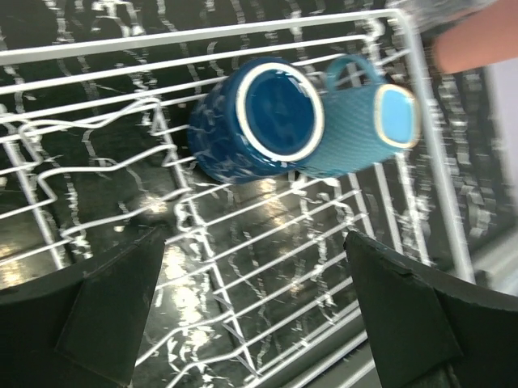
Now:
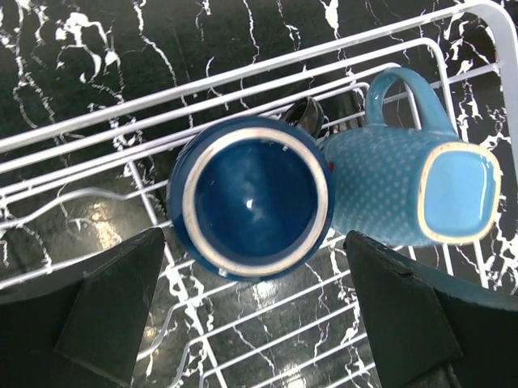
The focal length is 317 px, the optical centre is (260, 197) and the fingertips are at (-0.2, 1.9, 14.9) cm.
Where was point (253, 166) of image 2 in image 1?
[277, 90]
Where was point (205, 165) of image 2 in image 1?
[250, 81]
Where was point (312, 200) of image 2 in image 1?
[313, 117]
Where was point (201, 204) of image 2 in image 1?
[249, 108]
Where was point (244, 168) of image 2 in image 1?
[272, 90]
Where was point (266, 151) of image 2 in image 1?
[284, 80]
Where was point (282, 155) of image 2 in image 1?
[293, 85]
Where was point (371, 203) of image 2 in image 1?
[340, 133]
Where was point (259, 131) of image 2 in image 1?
[280, 66]
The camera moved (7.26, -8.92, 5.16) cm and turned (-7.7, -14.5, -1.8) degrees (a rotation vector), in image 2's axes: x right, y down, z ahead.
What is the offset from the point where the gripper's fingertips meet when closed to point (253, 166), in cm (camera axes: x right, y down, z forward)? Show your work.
Match in image 1: (277, 90)
Lens distortion: small
Without the rotation = (277, 90) rotated by (7.7, 14.5, 1.8) degrees = (369, 35)
Shift in y = 35 - 166 = -131 px
Pixels from centre = 35 - 197 = -162 px
Depth = (focal length * move down - pixels from centre * move ahead) / shift = (317 * (-8.92) - (-162) * 5.16) / (-131) = (-2827.64 - (-835.92)) / (-131) = -1991.72 / (-131) = 15.2 cm
Right of the camera = (x - centre x) * depth / focal length = (253 - 260) * 15.2 / 317 = -0.3 cm
Down from the camera = (y - centre y) * depth / focal length = (166 - 197) * 15.2 / 317 = -1.5 cm
Offset = (right, down, depth) - fingertips = (-0.3, -1.5, 15.2) - (-0.2, 1.9, 14.9) = (-0.1, -3.4, 0.3) cm
Between the fingers? no
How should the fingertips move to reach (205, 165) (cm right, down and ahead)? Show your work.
Match in image 1: (250, 81)
Lens distortion: small
Without the rotation = (250, 81) rotated by (7.7, 14.5, 1.8) degrees = (338, 27)
Shift in y = 27 - 165 = -138 px
Pixels from centre = 27 - 197 = -170 px
Depth = (focal length * move down - pixels from centre * move ahead) / shift = (317 * (-8.92) - (-170) * 5.16) / (-138) = (-2827.64 - (-877.2)) / (-138) = -1950.44 / (-138) = 14.1 cm
Right of the camera = (x - centre x) * depth / focal length = (205 - 260) * 14.1 / 317 = -2.4 cm
Down from the camera = (y - centre y) * depth / focal length = (165 - 197) * 14.1 / 317 = -1.4 cm
Offset = (right, down, depth) - fingertips = (-2.4, -1.4, 14.1) - (-0.2, 1.9, 14.9) = (-2.2, -3.3, -0.8) cm
Between the fingers? no
